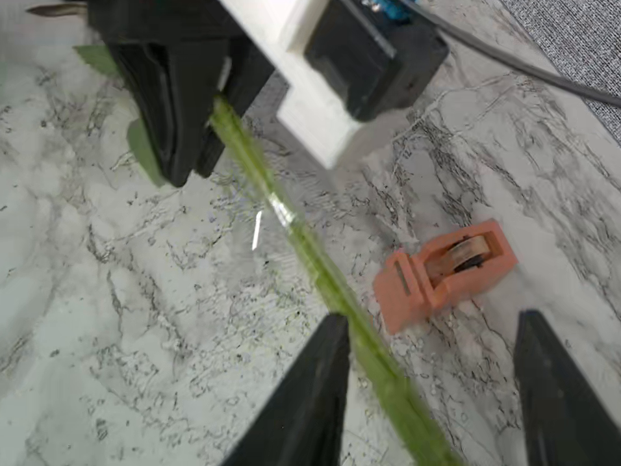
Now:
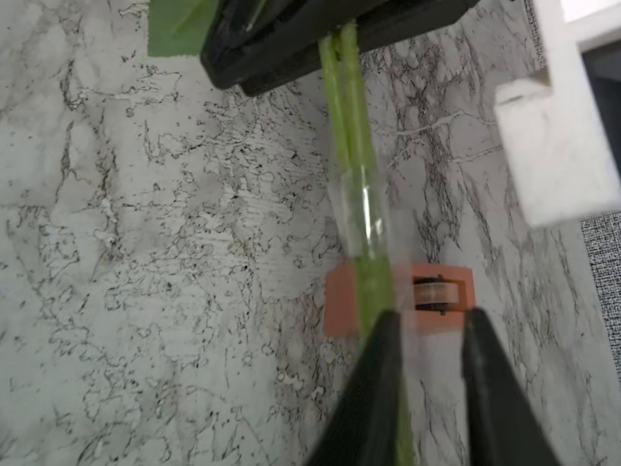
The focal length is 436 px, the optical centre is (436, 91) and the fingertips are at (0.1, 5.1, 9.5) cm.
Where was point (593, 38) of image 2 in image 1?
[292, 41]
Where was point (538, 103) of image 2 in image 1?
[291, 97]
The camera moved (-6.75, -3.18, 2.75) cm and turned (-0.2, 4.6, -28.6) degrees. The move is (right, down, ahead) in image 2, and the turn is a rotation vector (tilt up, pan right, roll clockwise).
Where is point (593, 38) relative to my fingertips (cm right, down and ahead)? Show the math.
In image 1: (292, 41)
Lens distortion: small
Without the rotation = (292, 41) rotated by (0.2, -4.6, 28.6) degrees = (297, -35)
Parallax in x = 297 − 593 = -296 px
Pixels from centre = 297 − 436 = -139 px
Depth = (focal length × move right − pixels from centre × move ahead) / parallax = (436 × (-6.75) − (-139) × 2.75) / (-296) = (-2943 − (-382.25)) / (-296) = -2560.75 / (-296) = 8.7 cm
Right of the camera = (x − centre x) × depth / focal length = (593 − 436) × 8.7 / 436 = 3.1 cm
Down from the camera = (y − centre y) × depth / focal length = (38 − 91) × 8.7 / 436 = -1.1 cm
From the fingertips = (right, down, depth) − fingertips = (3.1, -1.1, 8.7) − (0.1, 5.1, 9.5) = (3.0, -6.2, -0.8) cm
Between the fingers? no
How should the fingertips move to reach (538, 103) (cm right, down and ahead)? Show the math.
In image 1: (291, 97)
Lens distortion: small
Without the rotation = (291, 97) rotated by (0.2, -4.6, 28.6) degrees = (268, 15)
Parallax in x = 268 − 538 = -270 px
Pixels from centre = 268 − 436 = -168 px
Depth = (focal length × move right − pixels from centre × move ahead) / parallax = (436 × (-6.75) − (-168) × 2.75) / (-270) = (-2943 − (-462)) / (-270) = -2481 / (-270) = 9.2 cm
Right of the camera = (x − centre x) × depth / focal length = (538 − 436) × 9.2 / 436 = 2.2 cm
Down from the camera = (y − centre y) × depth / focal length = (103 − 91) × 9.2 / 436 = 0.3 cm
From the fingertips = (right, down, depth) − fingertips = (2.2, 0.3, 9.2) − (0.1, 5.1, 9.5) = (2.1, -4.8, -0.3) cm
Between the fingers? no
